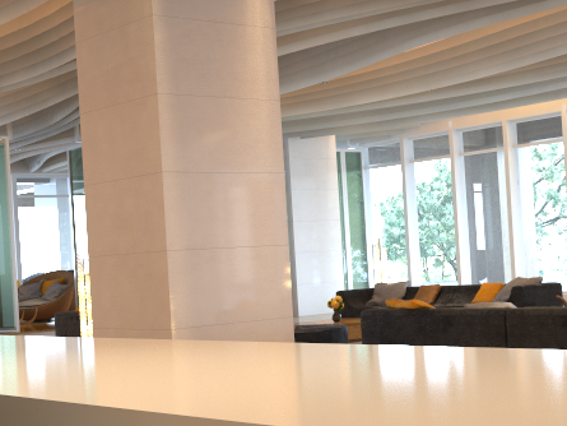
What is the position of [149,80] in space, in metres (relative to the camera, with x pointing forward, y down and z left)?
(9.14, -1.05, 1.07)

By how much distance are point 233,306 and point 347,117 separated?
11438mm

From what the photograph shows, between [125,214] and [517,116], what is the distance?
12.9 metres

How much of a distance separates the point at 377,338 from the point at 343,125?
1015cm

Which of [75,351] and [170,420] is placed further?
[75,351]

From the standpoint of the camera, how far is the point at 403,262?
77.6ft

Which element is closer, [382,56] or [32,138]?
[382,56]

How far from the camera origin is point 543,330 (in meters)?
9.32

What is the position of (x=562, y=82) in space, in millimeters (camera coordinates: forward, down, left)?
(17252, -2007, -4291)

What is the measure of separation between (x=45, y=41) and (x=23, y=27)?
29cm

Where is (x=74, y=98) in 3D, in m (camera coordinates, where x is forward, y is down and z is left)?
(16.49, -1.63, 3.00)

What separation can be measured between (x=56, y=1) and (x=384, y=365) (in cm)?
1164

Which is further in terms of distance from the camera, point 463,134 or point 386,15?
point 463,134

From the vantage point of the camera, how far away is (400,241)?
23708 mm

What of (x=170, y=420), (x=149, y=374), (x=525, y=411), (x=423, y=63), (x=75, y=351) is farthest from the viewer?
(x=423, y=63)

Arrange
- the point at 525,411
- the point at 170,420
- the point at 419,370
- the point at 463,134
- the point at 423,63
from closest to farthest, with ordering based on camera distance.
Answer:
the point at 525,411, the point at 170,420, the point at 419,370, the point at 423,63, the point at 463,134

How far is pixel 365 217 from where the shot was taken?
24.1m

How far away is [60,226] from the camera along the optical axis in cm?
2765

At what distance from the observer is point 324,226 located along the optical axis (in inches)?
896

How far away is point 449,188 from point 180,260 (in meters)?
14.2

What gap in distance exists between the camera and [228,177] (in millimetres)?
9438

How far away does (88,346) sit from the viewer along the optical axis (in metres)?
1.04

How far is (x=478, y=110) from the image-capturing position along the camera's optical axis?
64.7ft
